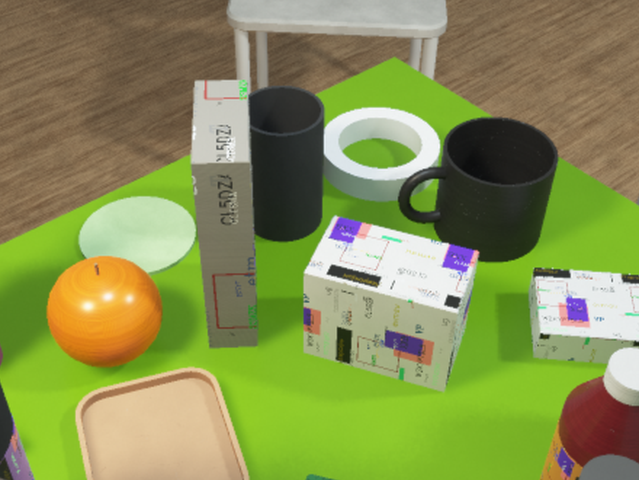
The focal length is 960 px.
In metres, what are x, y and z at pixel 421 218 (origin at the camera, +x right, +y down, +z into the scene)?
(0.085, -0.017, 0.792)

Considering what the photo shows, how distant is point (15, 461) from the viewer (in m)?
0.480

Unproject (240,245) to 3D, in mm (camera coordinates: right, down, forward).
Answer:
(-53, 3, 645)

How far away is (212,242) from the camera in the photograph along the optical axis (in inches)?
25.26

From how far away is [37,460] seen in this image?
2.101 feet

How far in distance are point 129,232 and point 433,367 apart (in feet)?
0.947

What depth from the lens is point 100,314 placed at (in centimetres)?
65.1

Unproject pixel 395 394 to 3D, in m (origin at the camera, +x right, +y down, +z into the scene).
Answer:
(0.055, 0.112, 0.686)

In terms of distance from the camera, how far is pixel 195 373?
0.686 m

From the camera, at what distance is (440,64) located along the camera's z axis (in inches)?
103.73

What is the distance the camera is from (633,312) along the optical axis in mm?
709

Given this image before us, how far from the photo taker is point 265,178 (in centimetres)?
75.9

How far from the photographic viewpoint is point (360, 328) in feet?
2.207
